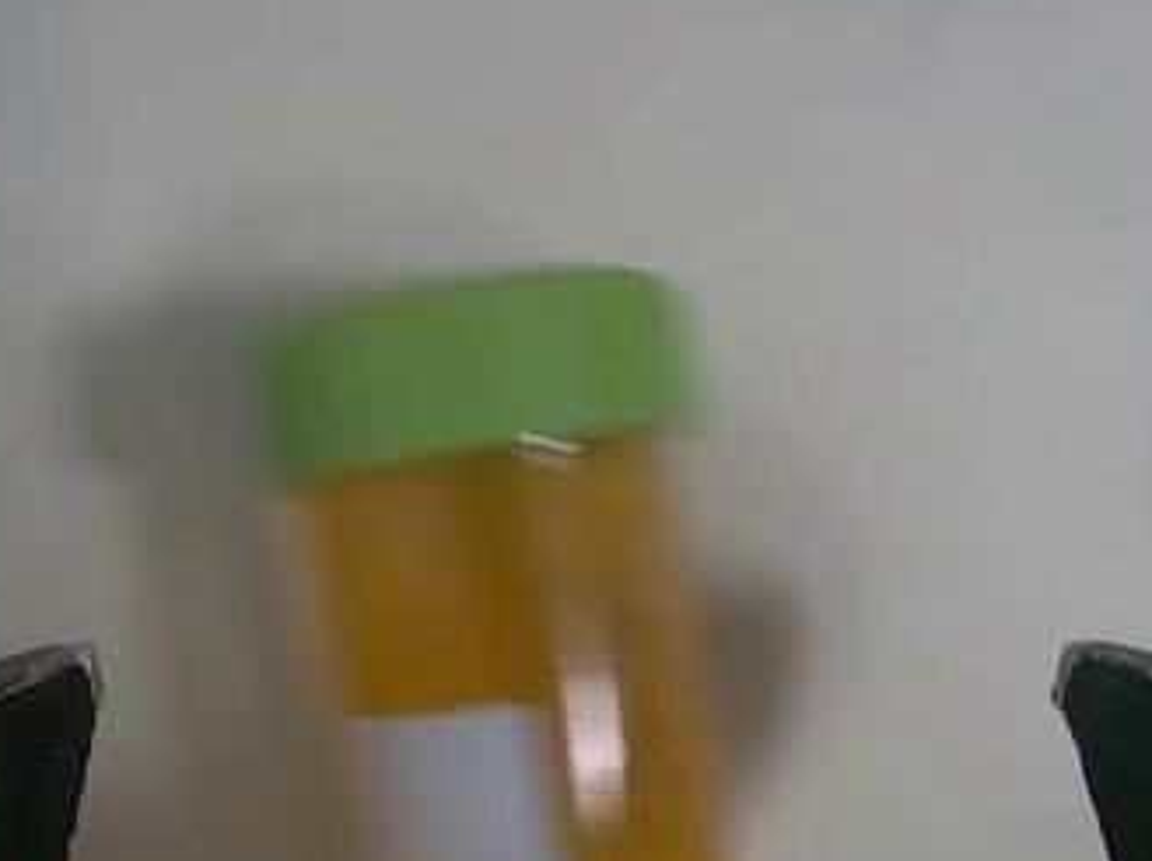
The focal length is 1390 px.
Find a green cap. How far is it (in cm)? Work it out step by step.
Pixel: (435, 369)
Edge pixels: (272, 394), (688, 334)
Span in pixels = √((688 − 272)² + (394 − 334)²) = 420 px
Real span ≈ 3.2 cm
Distance from the camera = focal length × real span ÷ span in pixels = 1390 × 3.2 ÷ 420 = 10.6 cm
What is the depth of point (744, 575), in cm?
12.1
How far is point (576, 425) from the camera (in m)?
0.098
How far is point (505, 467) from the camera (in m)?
0.100
